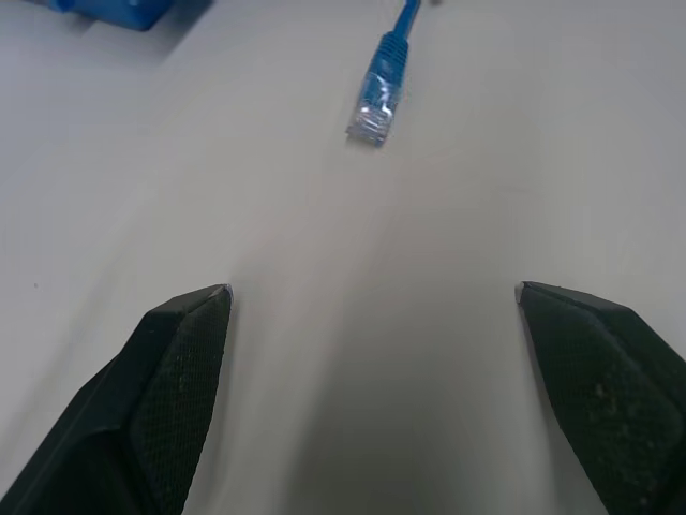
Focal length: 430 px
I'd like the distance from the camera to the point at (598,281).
102 mm

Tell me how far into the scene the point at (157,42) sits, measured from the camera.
175 mm

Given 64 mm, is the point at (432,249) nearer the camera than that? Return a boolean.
false

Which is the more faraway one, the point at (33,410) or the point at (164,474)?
the point at (33,410)

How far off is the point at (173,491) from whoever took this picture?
66 mm

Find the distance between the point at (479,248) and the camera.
110 mm

